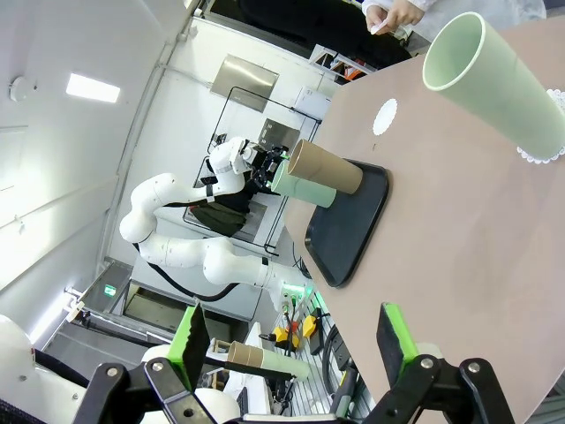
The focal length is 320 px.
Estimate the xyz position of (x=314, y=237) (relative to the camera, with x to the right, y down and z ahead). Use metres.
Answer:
(0.079, 0.046, 0.862)

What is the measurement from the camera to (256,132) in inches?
172.01

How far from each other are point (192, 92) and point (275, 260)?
8.791 ft

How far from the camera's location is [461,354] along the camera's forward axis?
29.3cm

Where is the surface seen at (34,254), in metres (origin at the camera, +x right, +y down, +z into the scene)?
(-2.223, 0.308, 2.212)

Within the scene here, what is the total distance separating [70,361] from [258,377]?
2.991m

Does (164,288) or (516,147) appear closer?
(516,147)

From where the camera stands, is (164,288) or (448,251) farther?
(164,288)

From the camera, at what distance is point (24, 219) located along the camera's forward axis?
76.38 inches

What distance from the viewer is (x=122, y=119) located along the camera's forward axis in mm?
3418

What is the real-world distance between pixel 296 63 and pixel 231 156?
378.7 cm

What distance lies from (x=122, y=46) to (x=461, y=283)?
11.256ft

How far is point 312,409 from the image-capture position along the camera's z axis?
80.4cm

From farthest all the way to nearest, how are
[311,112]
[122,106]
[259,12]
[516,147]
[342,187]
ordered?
[311,112] → [122,106] → [259,12] → [342,187] → [516,147]

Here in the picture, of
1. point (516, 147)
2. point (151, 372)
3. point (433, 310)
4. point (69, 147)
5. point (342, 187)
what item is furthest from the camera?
point (69, 147)

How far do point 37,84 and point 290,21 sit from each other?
6.325 feet

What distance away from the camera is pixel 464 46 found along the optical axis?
0.247 metres

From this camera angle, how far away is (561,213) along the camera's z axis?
0.740ft

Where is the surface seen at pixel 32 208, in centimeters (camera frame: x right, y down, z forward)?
(-210.3, -9.3, 206.7)

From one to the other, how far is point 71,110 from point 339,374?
278.9cm

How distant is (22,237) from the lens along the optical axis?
195.5cm

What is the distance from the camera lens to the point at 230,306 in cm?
475.7
